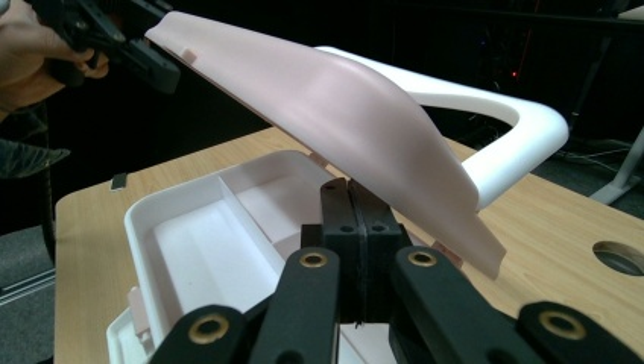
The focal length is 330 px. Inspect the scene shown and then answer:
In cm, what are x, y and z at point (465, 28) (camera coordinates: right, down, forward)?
(63.9, -68.2, 145.4)

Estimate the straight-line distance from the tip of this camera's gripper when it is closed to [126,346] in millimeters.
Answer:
171

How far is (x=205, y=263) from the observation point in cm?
23.9

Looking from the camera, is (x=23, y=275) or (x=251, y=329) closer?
(x=251, y=329)

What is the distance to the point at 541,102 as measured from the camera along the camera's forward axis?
187.3 cm

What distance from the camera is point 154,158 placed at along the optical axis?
112.7 centimetres

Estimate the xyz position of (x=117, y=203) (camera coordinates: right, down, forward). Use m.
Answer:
(-0.300, 0.033, 0.484)

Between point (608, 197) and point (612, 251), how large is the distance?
4.430ft

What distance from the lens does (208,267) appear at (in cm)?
23.5

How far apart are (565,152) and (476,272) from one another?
1.786m

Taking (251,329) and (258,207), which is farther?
(258,207)

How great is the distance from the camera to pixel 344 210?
3.55 inches

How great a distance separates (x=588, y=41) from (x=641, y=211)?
2.835ft

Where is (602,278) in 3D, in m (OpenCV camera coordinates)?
(0.284, 0.098, 0.331)

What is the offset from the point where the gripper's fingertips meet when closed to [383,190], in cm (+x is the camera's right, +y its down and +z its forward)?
(0.7, -0.4, -3.0)

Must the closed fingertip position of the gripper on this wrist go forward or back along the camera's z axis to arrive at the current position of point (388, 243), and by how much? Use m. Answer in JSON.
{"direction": "back", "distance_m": 0.034}

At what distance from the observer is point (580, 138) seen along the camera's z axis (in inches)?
73.03

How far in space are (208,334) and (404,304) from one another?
3.7 centimetres

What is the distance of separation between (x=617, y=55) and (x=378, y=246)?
2.217 metres

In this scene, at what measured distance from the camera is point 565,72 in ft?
5.698

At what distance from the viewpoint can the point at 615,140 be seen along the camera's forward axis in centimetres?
178.9

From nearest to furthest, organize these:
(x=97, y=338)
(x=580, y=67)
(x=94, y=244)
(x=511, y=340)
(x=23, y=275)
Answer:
(x=511, y=340), (x=97, y=338), (x=94, y=244), (x=23, y=275), (x=580, y=67)

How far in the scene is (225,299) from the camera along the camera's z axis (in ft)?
0.696

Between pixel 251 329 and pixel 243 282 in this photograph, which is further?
pixel 243 282

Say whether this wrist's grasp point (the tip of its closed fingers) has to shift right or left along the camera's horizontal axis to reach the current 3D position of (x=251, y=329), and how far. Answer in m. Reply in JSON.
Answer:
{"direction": "left", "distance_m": 0.022}

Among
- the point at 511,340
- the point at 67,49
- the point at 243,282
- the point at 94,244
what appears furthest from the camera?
the point at 94,244

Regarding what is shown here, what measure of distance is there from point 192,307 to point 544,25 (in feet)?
4.045
